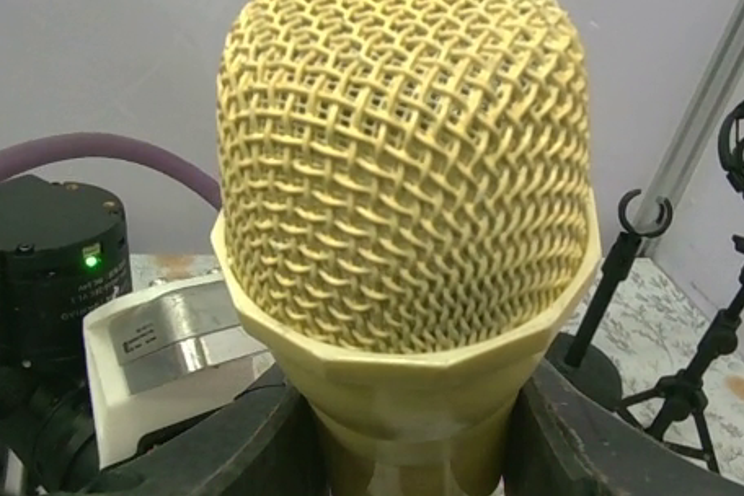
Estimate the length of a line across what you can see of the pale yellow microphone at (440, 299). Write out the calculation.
Actual size: about 4.4 cm
Opposite edges: (234, 299), (578, 299)
Apparent size = 578 - 234 = 344 px
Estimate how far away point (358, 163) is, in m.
0.073
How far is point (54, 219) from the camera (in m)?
0.248
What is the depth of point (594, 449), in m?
0.086
